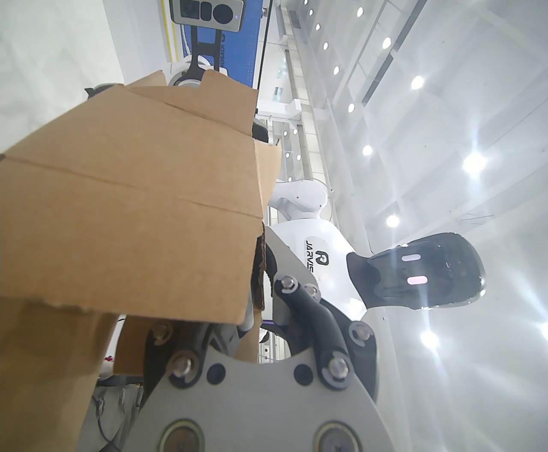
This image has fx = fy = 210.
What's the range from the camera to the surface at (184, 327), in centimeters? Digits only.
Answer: 6.8
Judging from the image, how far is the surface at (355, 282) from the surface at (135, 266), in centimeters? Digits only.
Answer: 49.2
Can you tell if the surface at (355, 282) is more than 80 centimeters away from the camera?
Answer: no
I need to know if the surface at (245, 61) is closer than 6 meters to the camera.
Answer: yes
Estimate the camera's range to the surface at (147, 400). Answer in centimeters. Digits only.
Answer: 5.0
